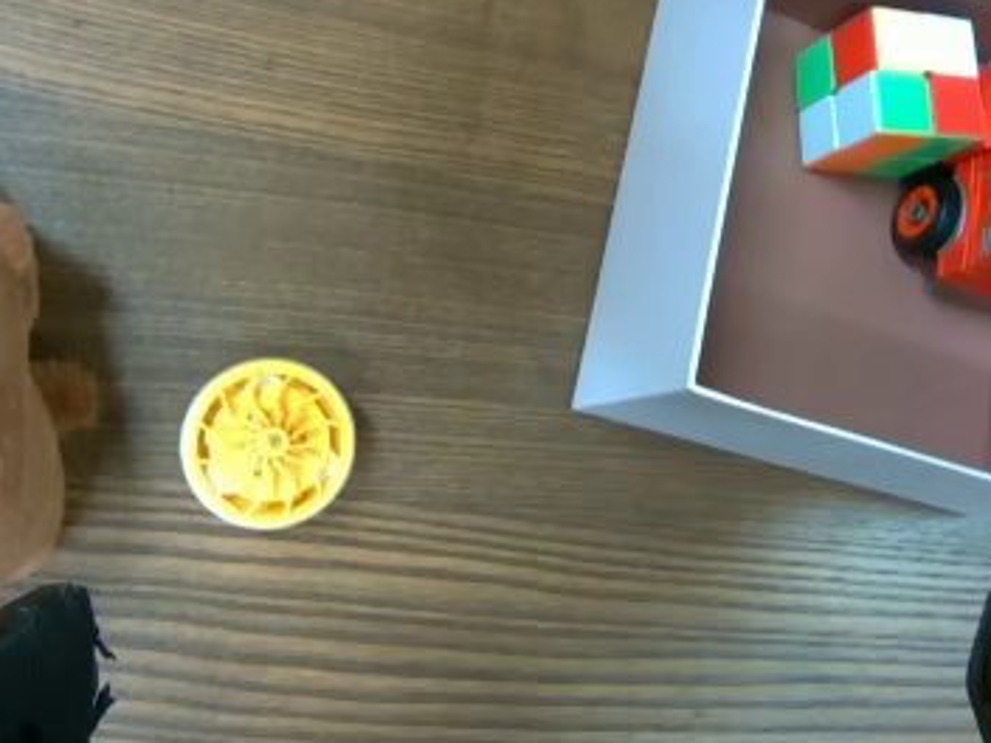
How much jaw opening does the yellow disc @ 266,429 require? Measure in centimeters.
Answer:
5.0 cm
